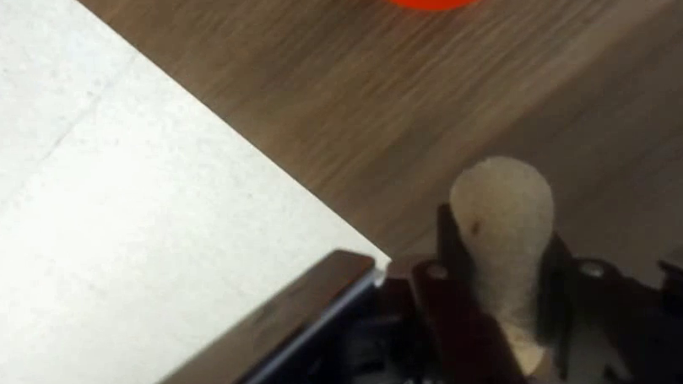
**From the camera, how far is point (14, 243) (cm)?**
around 113.7 cm

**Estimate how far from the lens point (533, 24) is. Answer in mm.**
around 209 mm

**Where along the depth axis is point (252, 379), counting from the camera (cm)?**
around 9.9 cm

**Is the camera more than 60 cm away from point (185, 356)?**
yes

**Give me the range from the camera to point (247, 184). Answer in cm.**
around 105.9 cm

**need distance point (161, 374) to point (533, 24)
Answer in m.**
around 1.265 m

